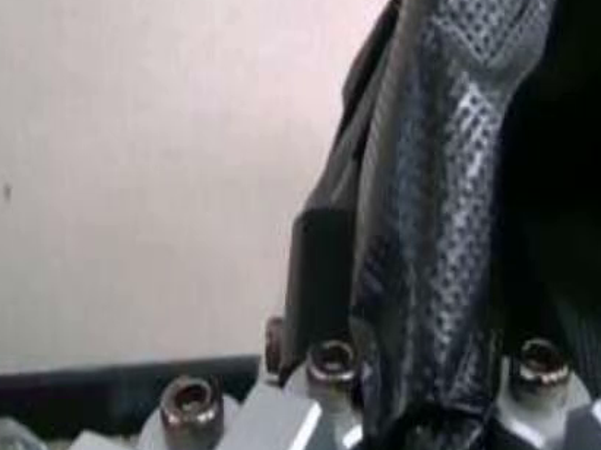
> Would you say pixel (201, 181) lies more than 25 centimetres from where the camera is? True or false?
True
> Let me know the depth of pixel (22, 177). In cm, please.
44.7
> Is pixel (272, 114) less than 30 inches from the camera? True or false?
True
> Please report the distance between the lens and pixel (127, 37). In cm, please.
41.9
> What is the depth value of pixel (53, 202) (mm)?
460
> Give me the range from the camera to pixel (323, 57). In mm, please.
448
